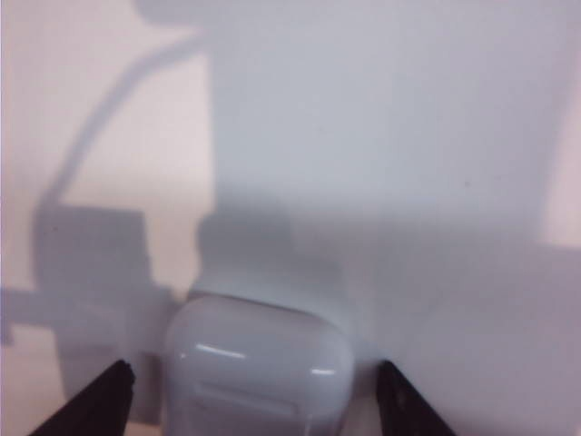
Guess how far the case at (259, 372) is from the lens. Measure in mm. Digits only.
88
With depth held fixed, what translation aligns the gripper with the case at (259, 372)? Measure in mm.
1 to the right / 8 up
